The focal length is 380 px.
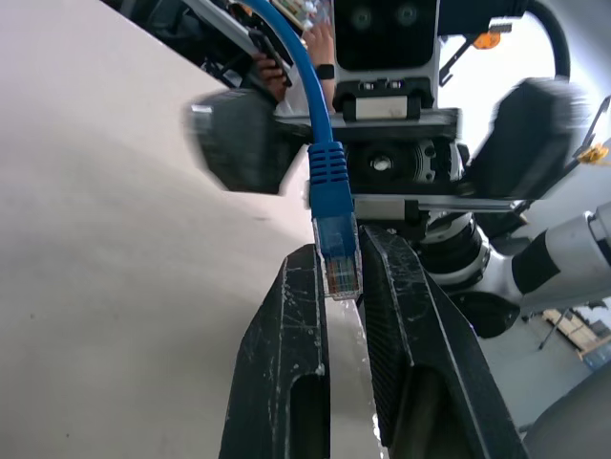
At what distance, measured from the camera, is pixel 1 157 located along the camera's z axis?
21.3cm

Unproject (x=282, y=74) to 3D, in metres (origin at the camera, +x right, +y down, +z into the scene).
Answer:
(-0.053, -0.355, 0.850)

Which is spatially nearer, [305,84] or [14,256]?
[305,84]

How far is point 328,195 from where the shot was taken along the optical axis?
0.297ft

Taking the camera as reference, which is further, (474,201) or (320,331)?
(474,201)

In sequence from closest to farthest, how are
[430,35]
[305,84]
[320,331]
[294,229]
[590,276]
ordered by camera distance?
[320,331]
[305,84]
[430,35]
[590,276]
[294,229]

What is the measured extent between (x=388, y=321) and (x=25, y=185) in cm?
22.8

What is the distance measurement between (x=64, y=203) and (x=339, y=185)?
19.7 cm

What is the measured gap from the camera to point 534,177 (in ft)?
0.310

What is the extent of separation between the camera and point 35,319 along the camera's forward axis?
6.42 inches

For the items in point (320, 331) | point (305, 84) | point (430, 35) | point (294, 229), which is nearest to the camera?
point (320, 331)

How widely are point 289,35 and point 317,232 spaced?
6.1cm

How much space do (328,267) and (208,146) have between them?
0.042 metres

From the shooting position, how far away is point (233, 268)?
0.279 m

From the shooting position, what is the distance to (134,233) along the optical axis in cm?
23.9

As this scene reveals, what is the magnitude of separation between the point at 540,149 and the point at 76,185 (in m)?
0.248

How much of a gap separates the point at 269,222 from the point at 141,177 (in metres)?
0.121

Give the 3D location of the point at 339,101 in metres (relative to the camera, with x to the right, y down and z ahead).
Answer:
(0.014, -0.052, 0.151)

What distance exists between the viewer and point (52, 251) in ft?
0.629

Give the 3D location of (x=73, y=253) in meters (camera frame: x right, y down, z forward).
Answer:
(-0.124, 0.012, 0.199)

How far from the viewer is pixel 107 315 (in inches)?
7.36

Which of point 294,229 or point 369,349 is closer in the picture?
point 369,349

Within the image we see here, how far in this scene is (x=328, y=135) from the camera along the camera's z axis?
0.102 m
